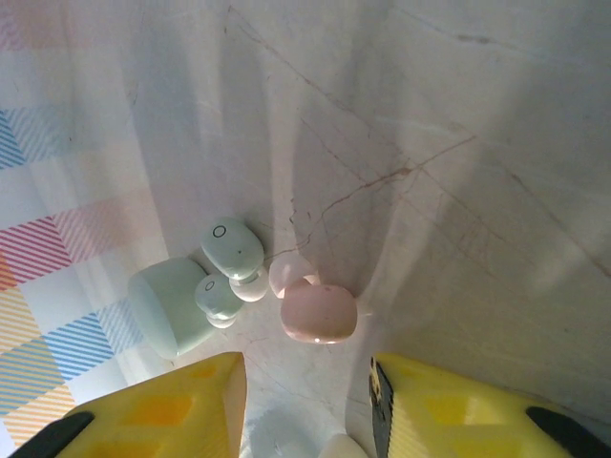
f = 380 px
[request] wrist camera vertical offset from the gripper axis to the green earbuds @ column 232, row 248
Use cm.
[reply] up: 1.9cm
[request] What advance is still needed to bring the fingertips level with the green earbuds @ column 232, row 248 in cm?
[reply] ~2.8cm
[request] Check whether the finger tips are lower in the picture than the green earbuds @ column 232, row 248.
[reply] yep
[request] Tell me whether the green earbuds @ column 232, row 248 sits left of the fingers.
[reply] yep
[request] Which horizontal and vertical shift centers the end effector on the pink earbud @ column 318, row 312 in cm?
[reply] right: 0.3cm and up: 1.6cm
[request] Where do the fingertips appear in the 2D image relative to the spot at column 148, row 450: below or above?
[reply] above
